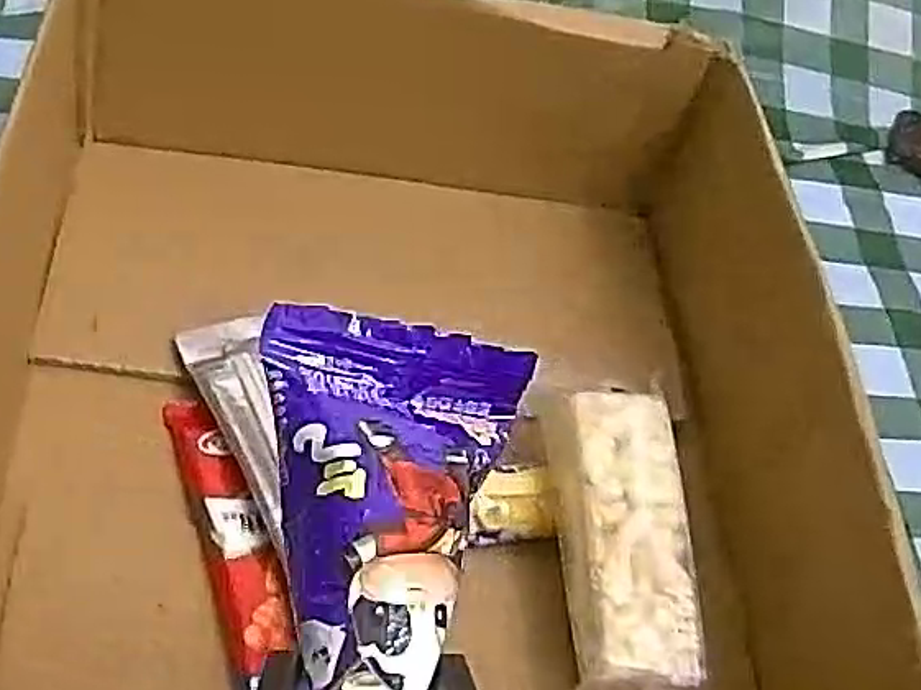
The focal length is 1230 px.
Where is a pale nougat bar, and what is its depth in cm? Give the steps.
Pixel: (629, 554)
Endpoints: (561, 568), (693, 546)
Apparent span = √((693 - 561)² + (568 - 546)²) = 134 px
True span ≈ 4.7 cm
Distance from the camera = focal length · true span / apparent span = 1230 · 4.7 / 134 = 43.1 cm
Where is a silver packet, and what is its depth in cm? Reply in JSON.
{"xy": [227, 373], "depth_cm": 44.5}
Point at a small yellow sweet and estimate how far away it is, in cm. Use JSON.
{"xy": [517, 508], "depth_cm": 42.9}
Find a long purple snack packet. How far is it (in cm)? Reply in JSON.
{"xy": [391, 505], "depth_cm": 14.9}
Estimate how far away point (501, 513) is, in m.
0.428
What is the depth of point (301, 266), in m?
0.508
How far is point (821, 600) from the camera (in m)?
0.374
